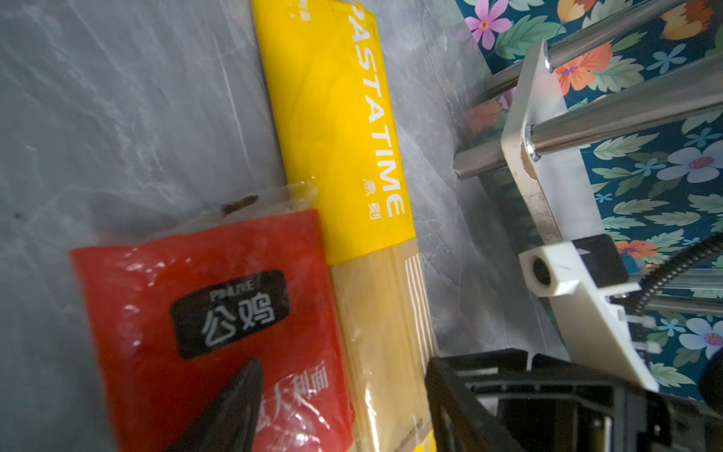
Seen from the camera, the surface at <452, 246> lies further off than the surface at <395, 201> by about 0.091 m.
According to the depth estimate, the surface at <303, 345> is 0.108 m from the camera.
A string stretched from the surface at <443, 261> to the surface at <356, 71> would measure 0.166 m.
